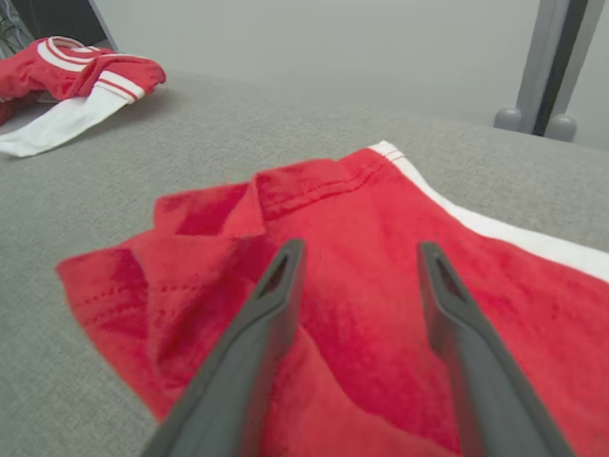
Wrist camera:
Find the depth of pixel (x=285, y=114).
Somewhere near 13.4 inches.
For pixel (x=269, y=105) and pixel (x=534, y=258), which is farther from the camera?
Pixel (x=269, y=105) is more distant.
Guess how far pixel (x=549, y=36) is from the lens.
Close to 16.6 inches.
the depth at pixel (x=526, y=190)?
I'd say 8.4 inches.
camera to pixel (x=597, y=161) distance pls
Close to 9.0 inches.
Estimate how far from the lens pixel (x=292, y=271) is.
It's roughly 3.8 inches from the lens.
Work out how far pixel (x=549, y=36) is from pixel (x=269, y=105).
Just about 15.1 inches.
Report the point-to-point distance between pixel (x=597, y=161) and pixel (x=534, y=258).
Estimated: 6.0 inches.
